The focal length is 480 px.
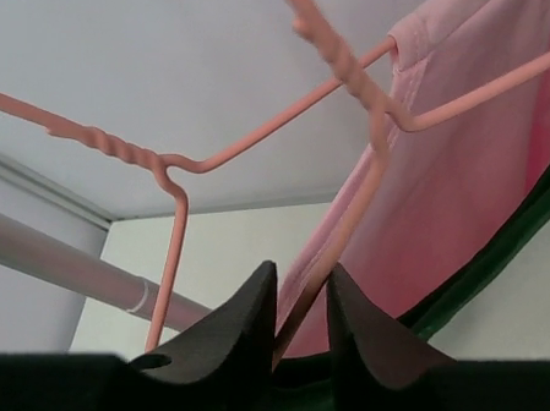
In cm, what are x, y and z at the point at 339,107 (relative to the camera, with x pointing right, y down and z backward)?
(7.3, -11.1, -53.7)

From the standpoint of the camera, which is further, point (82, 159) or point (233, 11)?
point (82, 159)

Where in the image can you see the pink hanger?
(338, 75)

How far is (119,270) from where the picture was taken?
26.3 centimetres

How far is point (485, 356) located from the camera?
511mm

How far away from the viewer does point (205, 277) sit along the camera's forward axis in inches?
30.57

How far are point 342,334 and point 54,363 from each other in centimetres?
6.6

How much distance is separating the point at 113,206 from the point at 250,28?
0.568 meters

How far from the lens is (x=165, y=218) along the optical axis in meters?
0.893

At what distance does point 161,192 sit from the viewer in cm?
82.0

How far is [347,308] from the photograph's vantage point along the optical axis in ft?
0.334

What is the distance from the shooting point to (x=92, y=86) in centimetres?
58.0

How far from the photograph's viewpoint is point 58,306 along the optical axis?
0.895m

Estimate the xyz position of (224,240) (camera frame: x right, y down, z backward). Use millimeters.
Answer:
(-81, 57, -790)

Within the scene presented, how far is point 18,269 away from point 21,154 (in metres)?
0.641

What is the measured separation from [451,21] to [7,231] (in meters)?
0.206

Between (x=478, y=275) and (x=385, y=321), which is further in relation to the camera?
(x=478, y=275)

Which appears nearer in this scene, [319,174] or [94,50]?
[94,50]
